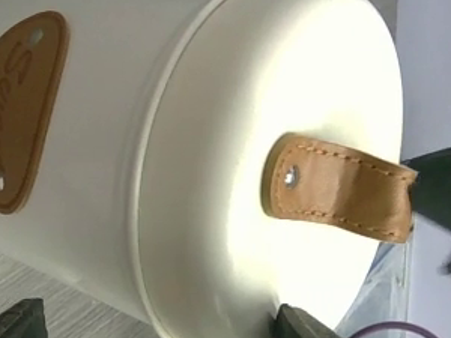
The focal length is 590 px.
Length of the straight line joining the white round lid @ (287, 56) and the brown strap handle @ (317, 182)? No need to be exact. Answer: 3 centimetres
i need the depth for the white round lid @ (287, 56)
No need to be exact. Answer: 12 centimetres
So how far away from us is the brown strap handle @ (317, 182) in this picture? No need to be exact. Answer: 13 centimetres
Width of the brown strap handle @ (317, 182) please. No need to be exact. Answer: 2 centimetres
